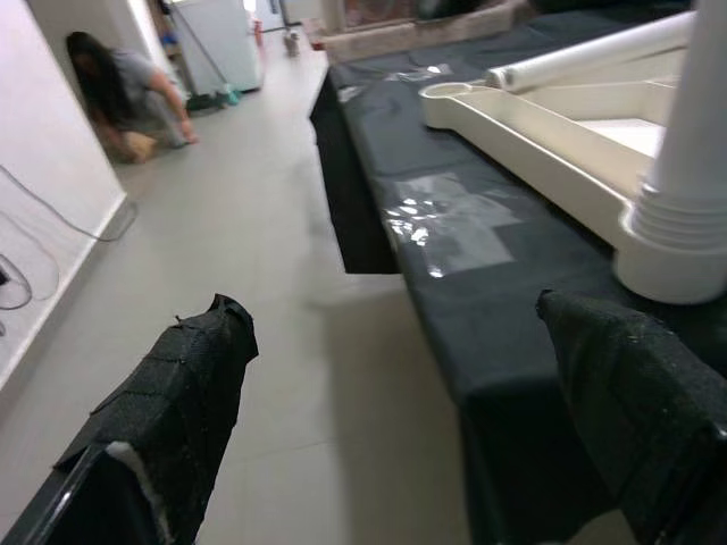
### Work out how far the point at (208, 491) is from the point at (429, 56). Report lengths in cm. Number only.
89.4

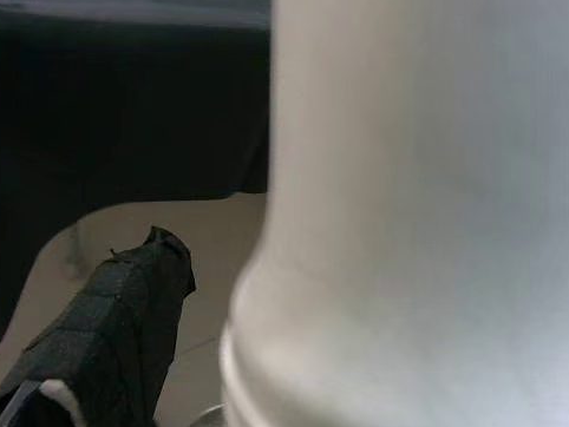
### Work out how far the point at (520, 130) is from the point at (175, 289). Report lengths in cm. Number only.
6.2

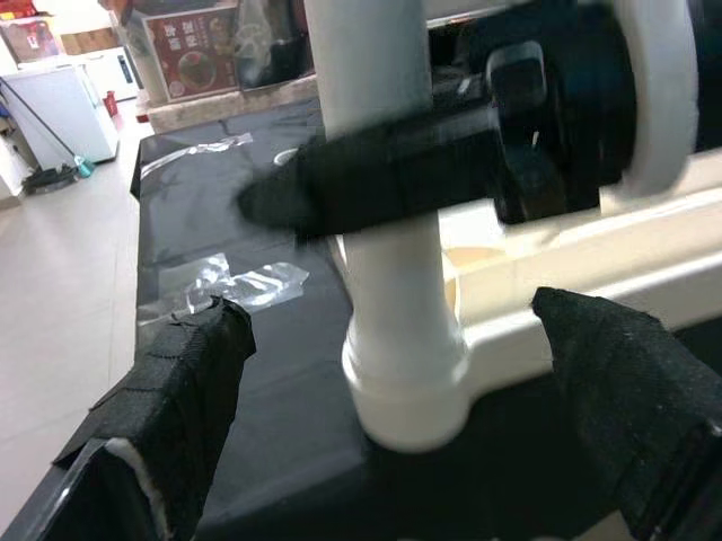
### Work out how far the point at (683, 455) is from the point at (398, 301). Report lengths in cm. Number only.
12.6

